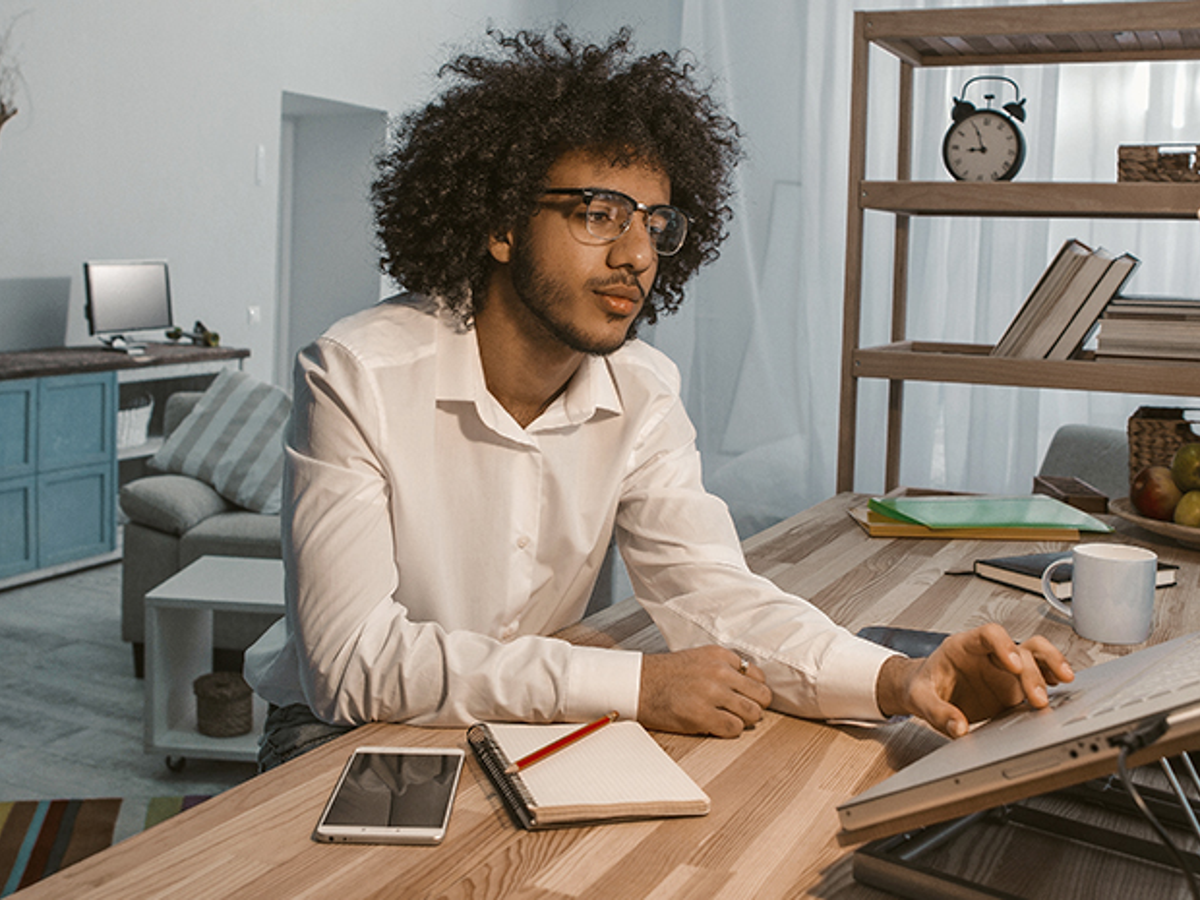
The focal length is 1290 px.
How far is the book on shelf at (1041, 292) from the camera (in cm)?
243.4
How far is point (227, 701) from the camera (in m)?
2.717
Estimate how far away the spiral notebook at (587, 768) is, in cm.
96.5
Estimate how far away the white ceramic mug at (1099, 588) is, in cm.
145.2
